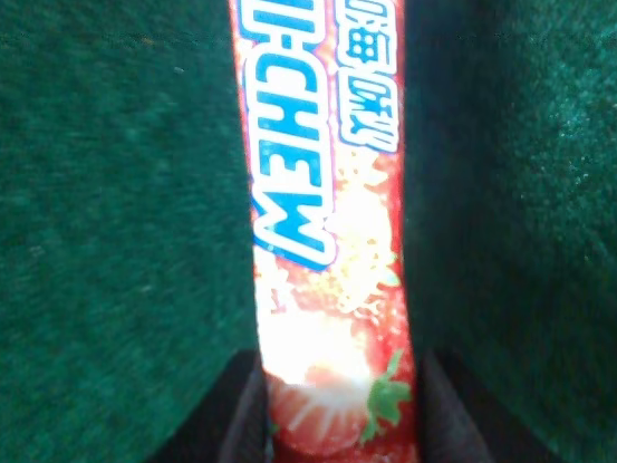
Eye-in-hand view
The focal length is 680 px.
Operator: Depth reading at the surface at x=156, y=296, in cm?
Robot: 20.5 cm
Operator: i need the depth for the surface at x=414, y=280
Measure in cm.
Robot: 19.4 cm
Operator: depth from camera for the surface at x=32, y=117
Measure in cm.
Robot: 20.6 cm
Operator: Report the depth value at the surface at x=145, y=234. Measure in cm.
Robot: 20.4 cm
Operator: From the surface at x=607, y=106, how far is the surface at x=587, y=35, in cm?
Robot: 2.0 cm
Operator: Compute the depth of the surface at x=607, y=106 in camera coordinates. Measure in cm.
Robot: 18.5 cm
